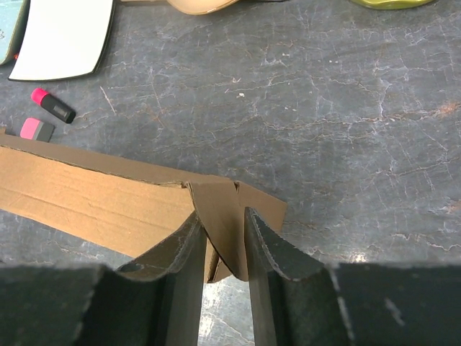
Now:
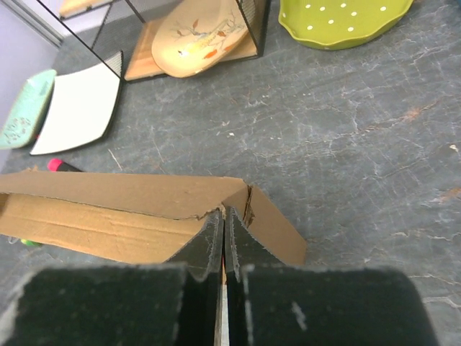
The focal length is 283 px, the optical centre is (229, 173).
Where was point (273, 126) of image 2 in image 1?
[289, 94]
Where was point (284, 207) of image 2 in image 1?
[288, 187]
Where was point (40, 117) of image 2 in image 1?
[16, 31]
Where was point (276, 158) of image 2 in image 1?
[287, 133]
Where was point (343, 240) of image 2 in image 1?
[343, 232]
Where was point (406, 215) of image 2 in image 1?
[411, 219]
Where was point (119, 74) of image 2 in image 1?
out of view
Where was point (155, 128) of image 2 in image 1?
[154, 71]
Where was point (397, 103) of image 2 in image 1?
[433, 93]
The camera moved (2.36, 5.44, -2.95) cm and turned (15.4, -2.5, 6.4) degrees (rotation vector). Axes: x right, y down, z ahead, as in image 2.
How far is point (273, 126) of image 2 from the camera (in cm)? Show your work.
In image 1: (289, 94)
Lens distortion: small
Corrected for the turn = (289, 94) rotated by (-15.4, 2.5, -6.4) degrees = (295, 165)
Disparity in y = 165 - 126 = 39 px
Pixels from centre = 165 - 173 = -8 px
Depth = (focal length * move down - pixels from centre * move ahead) / disparity = (283 * 5.44 - (-8) * (-2.95)) / 39 = (1539.52 - 23.6) / 39 = 1515.92 / 39 = 38.9 cm
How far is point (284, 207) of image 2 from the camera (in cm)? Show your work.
In image 1: (288, 187)
Lens distortion: small
Corrected for the turn = (288, 187) rotated by (-15.4, 2.5, -6.4) degrees = (310, 259)
Disparity in y = 259 - 207 = 52 px
Pixels from centre = 259 - 173 = 86 px
Depth = (focal length * move down - pixels from centre * move ahead) / disparity = (283 * 5.44 - 86 * (-2.95)) / 52 = (1539.52 - (-253.7)) / 52 = 1793.22 / 52 = 34.5 cm
